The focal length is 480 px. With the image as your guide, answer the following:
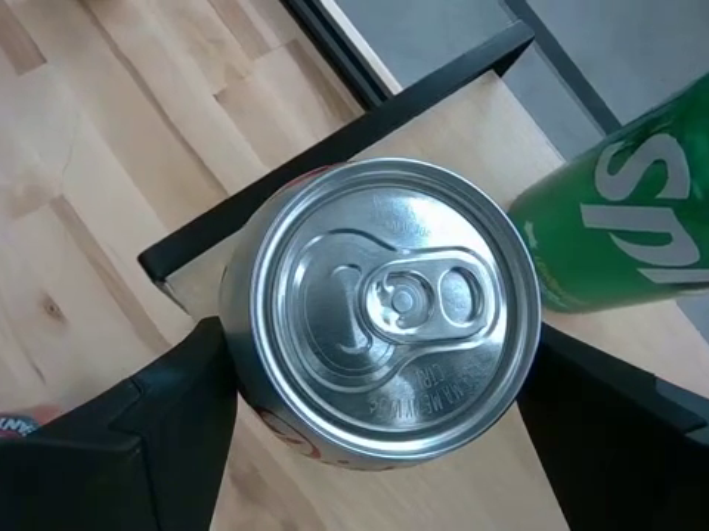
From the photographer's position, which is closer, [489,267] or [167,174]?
[489,267]

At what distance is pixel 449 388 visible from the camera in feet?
0.276

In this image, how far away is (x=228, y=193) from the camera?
1.180 ft

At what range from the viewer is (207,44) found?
1.252 feet

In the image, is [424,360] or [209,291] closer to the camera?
[424,360]

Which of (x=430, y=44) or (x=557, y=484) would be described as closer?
(x=557, y=484)

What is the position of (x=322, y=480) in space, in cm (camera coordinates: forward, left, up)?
(33.1, 2.2, -14.8)

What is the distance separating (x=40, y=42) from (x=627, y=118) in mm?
1640

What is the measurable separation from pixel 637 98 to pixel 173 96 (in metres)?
1.643

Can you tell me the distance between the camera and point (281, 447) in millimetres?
330

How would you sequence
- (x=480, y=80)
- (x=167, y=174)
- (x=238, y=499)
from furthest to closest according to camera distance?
(x=167, y=174) → (x=238, y=499) → (x=480, y=80)

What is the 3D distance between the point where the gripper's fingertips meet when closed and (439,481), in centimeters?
12.3

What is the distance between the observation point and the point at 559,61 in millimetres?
1525

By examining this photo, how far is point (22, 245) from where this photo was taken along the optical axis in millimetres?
322

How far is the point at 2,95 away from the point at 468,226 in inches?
15.44

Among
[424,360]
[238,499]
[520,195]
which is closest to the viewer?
[424,360]

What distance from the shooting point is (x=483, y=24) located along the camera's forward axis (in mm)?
1505

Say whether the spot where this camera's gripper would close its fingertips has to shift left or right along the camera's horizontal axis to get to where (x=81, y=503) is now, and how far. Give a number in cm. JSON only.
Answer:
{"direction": "left", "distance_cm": 3.6}

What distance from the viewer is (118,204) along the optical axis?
1.121 feet

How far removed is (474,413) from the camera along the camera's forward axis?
0.084 m

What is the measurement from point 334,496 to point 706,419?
307 mm

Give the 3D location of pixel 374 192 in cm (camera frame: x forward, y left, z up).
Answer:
(8.9, -0.4, 1.3)

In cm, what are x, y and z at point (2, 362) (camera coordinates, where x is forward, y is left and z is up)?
(30.5, 22.9, -6.3)

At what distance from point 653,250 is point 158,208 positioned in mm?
309

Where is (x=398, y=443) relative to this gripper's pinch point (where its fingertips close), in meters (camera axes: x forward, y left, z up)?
(-0.028, 0.001, -0.013)

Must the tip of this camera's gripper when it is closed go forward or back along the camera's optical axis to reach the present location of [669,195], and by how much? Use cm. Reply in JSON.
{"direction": "forward", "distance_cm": 2.6}
